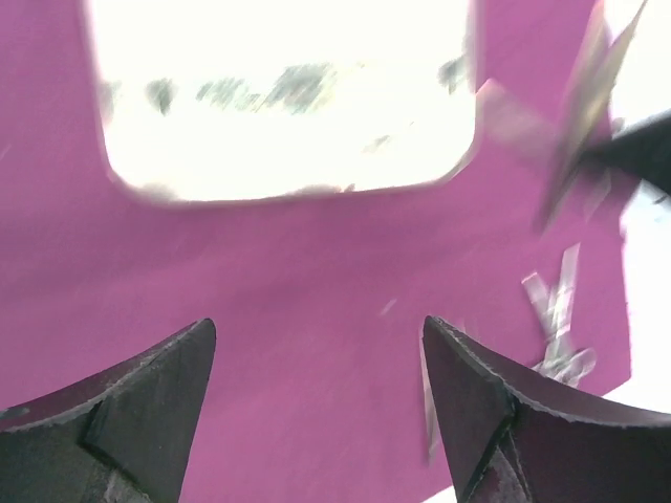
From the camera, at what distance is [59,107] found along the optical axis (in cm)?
21.9

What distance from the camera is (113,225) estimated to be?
0.24 metres

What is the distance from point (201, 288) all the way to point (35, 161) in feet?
0.37

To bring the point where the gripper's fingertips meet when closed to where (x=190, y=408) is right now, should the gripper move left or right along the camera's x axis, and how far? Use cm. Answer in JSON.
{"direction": "left", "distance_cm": 3.7}

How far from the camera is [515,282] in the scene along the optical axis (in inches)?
13.95

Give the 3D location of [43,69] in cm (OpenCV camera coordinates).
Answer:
(-15.8, -9.8, 21.4)

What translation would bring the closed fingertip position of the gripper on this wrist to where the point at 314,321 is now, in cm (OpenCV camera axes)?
(-1.2, 2.3, 14.4)

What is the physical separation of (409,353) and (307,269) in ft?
0.37

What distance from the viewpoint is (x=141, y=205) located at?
0.785 feet

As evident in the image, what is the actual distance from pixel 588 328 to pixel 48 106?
466 mm

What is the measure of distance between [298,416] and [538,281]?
23.7 centimetres

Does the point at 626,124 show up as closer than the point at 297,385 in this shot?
No

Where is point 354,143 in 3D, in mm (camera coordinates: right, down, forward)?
(9, -77, 281)

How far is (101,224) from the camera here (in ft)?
0.77

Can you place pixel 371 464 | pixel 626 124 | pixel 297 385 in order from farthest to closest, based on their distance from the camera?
pixel 626 124 > pixel 371 464 > pixel 297 385

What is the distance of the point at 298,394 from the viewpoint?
11.69 inches

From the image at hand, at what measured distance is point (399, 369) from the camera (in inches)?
12.82

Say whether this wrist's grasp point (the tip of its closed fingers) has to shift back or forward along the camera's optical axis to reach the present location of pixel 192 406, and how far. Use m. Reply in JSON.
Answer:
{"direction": "back", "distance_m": 0.026}

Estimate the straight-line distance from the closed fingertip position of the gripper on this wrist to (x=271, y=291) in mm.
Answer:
134

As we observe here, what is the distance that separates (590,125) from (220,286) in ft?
0.72

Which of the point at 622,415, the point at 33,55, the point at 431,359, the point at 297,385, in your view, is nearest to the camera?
the point at 622,415

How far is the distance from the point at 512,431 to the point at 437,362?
52 millimetres

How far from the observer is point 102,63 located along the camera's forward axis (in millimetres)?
221

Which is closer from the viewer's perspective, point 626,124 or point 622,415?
point 622,415

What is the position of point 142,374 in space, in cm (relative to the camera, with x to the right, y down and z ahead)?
(-4.6, 2.7, 9.3)

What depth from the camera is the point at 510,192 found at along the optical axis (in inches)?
13.24

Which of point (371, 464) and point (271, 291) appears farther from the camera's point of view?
point (371, 464)
